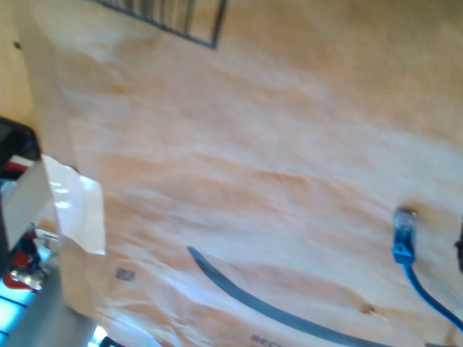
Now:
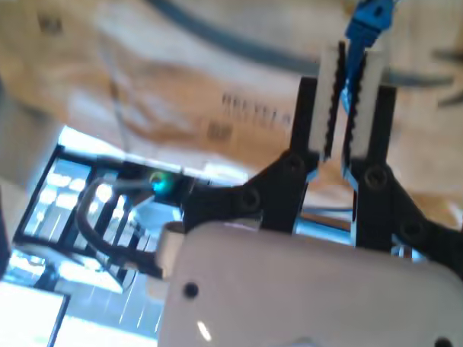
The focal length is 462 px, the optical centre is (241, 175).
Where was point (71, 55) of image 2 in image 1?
[134, 293]
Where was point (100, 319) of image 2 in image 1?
out of view
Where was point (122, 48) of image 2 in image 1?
[178, 296]
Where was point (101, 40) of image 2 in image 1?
[163, 289]
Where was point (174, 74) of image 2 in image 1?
[215, 317]
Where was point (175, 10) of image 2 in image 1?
[228, 285]
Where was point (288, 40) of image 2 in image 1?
[313, 317]
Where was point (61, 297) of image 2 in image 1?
out of view
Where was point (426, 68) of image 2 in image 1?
out of view
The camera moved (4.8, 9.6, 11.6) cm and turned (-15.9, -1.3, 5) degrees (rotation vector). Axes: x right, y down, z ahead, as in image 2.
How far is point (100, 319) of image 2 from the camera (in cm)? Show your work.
Same point in image 1: out of view, so can't triangulate
Estimated depth ~ 294.6 cm
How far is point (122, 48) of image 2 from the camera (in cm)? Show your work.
Same point in image 1: (178, 296)
Lens distortion: small
Without the rotation = (178, 296) rotated by (15.9, 1.3, -5) degrees = (196, 169)
Disparity in y = 169 - 48 = 121 px
Pixels from centre = 169 - 175 = -6 px
Depth = (focal length * move down - pixels from centre * move ahead) / disparity = (462 * 9.6 - (-6) * 11.6) / 121 = (4435.2 - (-69.6)) / 121 = 4504.8 / 121 = 37.2 cm
